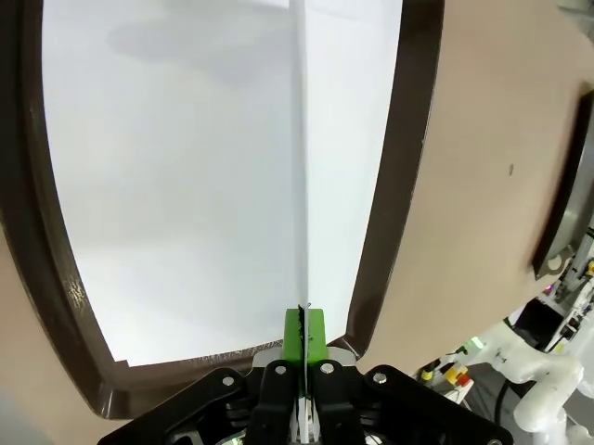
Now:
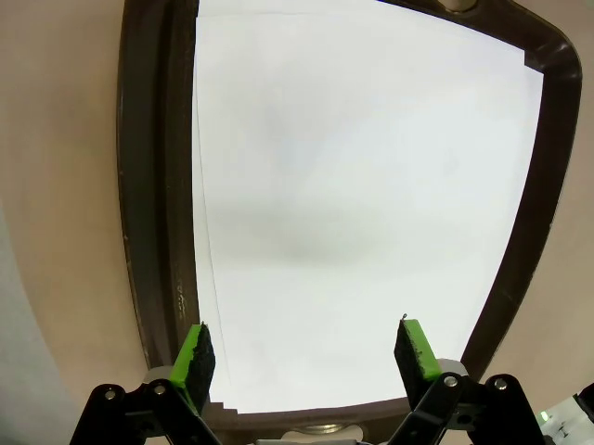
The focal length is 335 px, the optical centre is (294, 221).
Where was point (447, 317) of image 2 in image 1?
[329, 245]
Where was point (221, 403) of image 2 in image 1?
[125, 361]
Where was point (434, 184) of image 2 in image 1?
[284, 110]
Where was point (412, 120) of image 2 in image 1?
[252, 51]
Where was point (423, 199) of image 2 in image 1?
[275, 127]
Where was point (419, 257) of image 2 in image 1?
[282, 185]
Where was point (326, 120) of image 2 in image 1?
[163, 62]
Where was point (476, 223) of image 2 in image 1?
[339, 147]
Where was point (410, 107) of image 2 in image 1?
[248, 38]
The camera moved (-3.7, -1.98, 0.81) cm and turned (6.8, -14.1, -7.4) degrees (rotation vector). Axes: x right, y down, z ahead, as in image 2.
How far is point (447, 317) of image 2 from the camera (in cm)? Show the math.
Match in image 1: (329, 245)
Lens distortion: too large to triangulate
Estimated depth: about 25.2 cm
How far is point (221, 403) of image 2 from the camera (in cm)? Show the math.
Match in image 1: (125, 361)
Lens distortion: too large to triangulate
Estimated depth: about 25.4 cm
